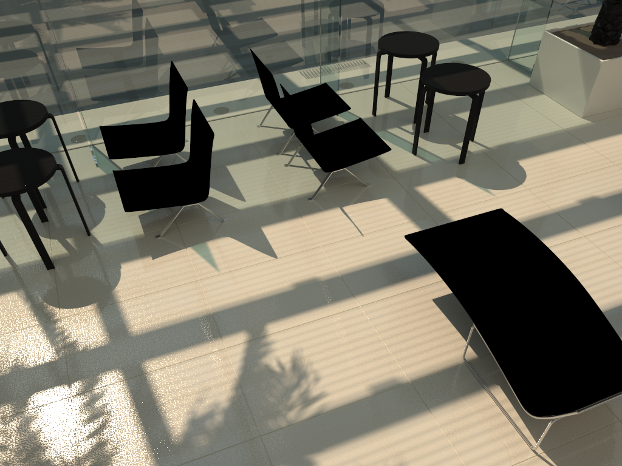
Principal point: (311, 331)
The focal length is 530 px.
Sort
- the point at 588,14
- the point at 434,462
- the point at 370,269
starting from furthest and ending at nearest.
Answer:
the point at 588,14 > the point at 370,269 > the point at 434,462

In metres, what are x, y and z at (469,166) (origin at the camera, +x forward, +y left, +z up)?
(5.63, -1.68, 1.76)

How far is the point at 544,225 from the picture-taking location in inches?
195

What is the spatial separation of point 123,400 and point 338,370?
154 centimetres

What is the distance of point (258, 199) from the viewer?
529cm

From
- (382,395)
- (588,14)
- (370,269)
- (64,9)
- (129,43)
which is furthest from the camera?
(588,14)

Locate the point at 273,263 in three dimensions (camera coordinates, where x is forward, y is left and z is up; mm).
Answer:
(4653, 334, 596)

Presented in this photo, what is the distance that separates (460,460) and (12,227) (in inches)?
178

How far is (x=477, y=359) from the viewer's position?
12.8ft

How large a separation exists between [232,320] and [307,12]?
3.93 m

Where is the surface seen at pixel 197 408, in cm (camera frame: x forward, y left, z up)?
(367, 79, -53)

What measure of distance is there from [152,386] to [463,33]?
19.9 feet

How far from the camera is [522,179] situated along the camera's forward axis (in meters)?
5.46

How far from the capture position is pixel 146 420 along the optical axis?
142 inches

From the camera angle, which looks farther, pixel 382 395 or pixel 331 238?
pixel 331 238

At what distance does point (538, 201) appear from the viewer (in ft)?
17.1

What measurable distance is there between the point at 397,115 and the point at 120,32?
317 centimetres

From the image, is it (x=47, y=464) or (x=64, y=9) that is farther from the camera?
(x=64, y=9)

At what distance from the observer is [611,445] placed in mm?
3437

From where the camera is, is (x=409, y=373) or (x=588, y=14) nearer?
(x=409, y=373)

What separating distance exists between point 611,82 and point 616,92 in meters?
0.20

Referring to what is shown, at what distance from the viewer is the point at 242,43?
5.88 meters

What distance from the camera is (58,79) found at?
17.8 feet
